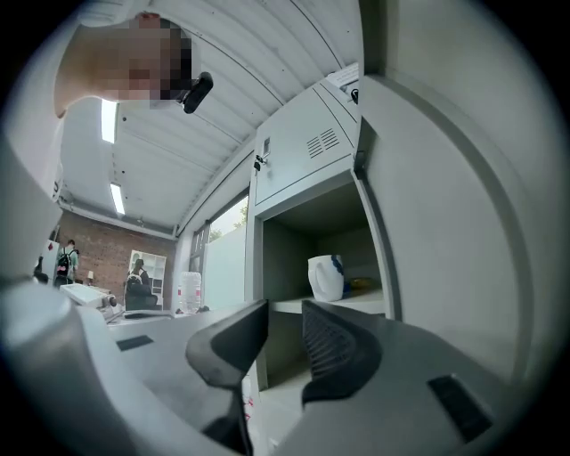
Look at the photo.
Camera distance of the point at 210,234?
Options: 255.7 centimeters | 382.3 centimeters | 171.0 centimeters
255.7 centimeters
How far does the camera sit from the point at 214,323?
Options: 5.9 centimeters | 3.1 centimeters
5.9 centimeters
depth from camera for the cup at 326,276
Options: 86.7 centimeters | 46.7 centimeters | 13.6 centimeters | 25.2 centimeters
25.2 centimeters
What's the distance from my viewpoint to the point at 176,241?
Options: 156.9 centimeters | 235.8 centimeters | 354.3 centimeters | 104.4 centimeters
354.3 centimeters
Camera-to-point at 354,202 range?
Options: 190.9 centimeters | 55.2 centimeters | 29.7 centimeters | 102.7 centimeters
29.7 centimeters
